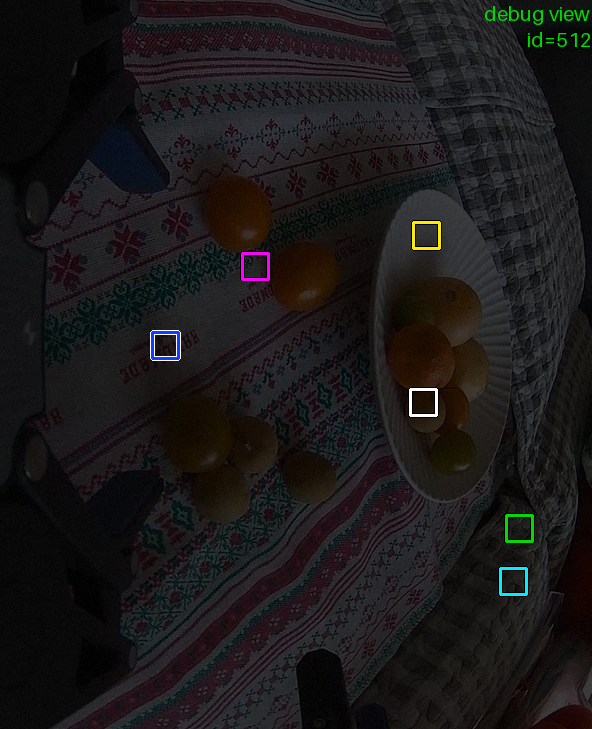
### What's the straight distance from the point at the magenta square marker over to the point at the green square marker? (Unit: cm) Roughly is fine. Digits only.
39

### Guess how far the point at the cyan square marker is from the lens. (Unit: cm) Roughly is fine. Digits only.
36

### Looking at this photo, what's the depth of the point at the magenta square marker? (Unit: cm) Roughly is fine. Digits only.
21

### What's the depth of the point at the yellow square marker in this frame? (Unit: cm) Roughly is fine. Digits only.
28

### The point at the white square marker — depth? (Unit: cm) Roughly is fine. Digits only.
26

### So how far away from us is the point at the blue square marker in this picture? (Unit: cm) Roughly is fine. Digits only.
18

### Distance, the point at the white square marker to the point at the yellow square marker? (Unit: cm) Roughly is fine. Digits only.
12

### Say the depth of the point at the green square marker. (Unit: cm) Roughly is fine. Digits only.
39

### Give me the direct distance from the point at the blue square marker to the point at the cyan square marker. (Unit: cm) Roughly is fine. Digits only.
40

